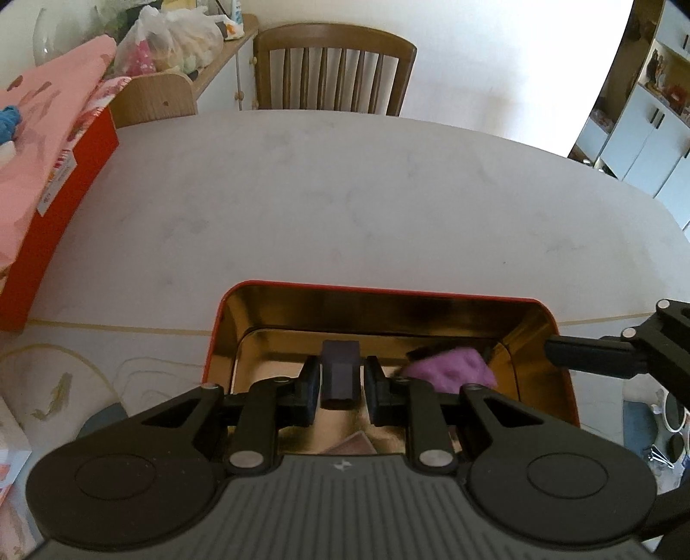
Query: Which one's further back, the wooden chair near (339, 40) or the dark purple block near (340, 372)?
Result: The farther one is the wooden chair.
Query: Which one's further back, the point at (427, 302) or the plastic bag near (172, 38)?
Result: The farther one is the plastic bag near (172, 38).
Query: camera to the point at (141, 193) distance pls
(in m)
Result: About 0.27 m from the camera.
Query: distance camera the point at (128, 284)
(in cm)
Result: Roughly 21 cm.
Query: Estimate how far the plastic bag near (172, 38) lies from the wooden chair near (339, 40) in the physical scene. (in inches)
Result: About 22 in, straight-line.
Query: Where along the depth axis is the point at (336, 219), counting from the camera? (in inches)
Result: It's 11 in away.
